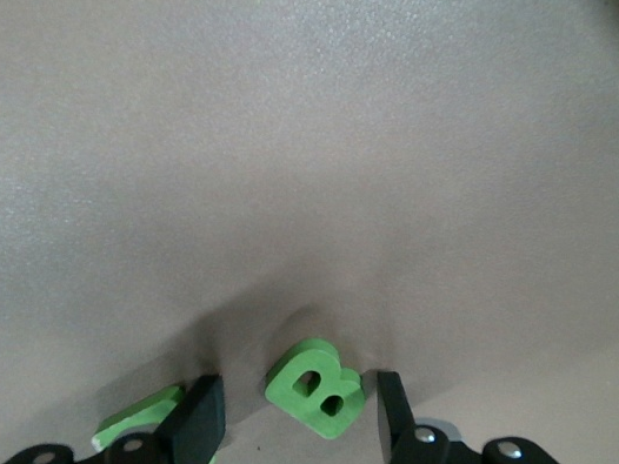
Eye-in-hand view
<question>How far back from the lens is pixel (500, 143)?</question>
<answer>Approximately 140 millimetres.</answer>
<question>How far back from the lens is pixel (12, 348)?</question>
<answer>Approximately 147 millimetres.</answer>
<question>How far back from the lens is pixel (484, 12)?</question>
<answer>Approximately 131 millimetres.</answer>
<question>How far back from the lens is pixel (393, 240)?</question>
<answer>Approximately 145 millimetres.</answer>
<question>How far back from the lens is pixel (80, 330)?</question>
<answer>Approximately 147 millimetres.</answer>
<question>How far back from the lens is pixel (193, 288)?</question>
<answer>Approximately 145 millimetres.</answer>
